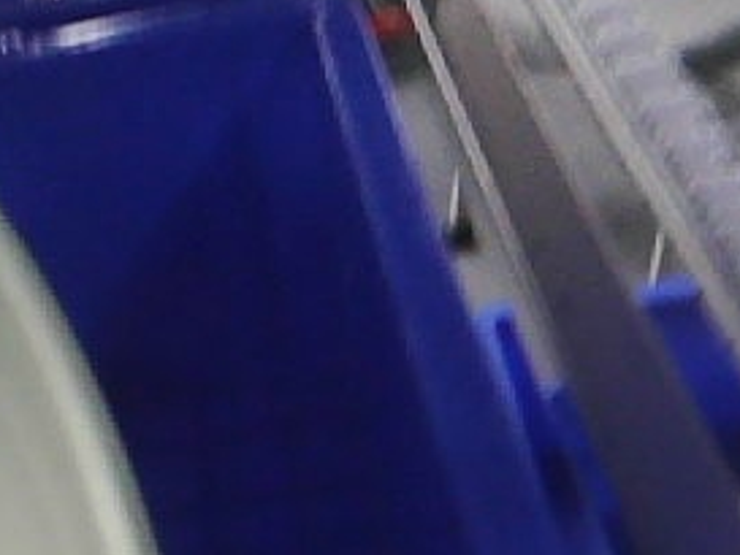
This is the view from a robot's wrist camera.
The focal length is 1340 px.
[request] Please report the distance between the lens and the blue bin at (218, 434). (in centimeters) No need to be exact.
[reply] 56 centimeters
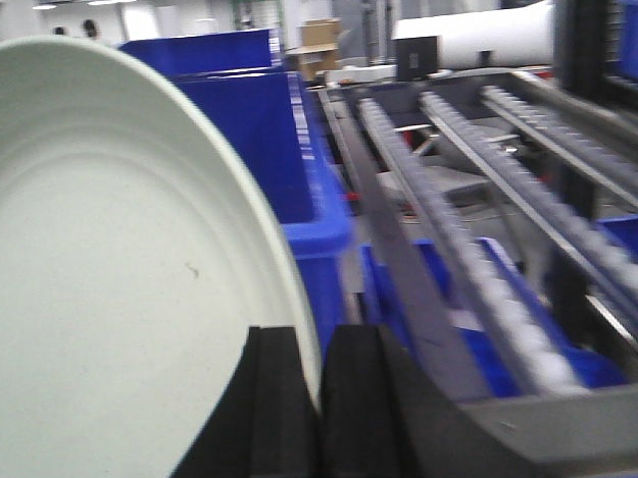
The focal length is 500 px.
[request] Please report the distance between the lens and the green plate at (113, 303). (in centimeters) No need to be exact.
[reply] 18 centimeters
